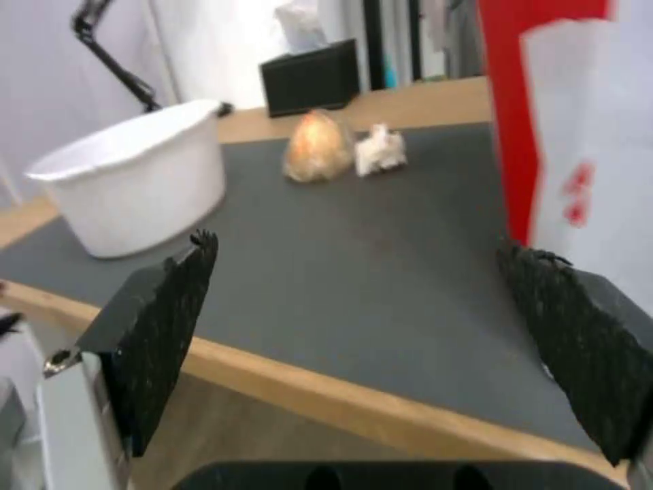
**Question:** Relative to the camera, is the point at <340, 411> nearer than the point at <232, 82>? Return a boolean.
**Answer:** True

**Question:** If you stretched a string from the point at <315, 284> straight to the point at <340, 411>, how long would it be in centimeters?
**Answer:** Approx. 10.0 centimetres

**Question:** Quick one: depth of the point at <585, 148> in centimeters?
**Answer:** Approx. 14.2 centimetres

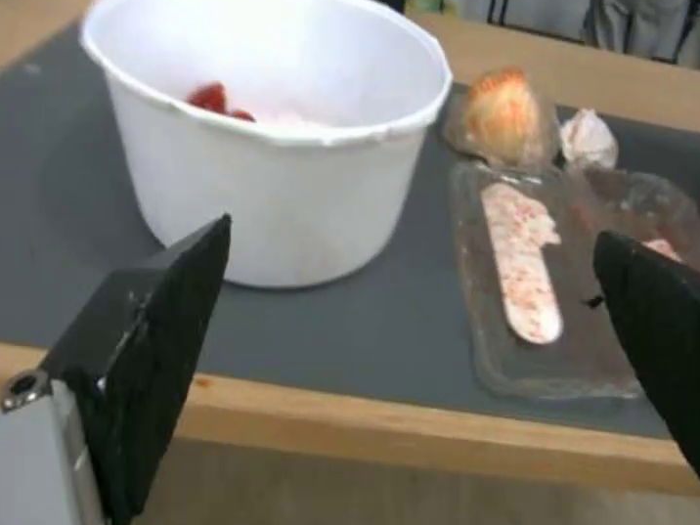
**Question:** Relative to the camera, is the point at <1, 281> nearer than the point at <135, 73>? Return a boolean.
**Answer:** True

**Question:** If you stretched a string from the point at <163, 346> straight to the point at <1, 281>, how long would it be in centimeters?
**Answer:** Approx. 23.6 centimetres

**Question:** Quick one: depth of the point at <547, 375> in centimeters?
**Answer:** Approx. 27.6 centimetres

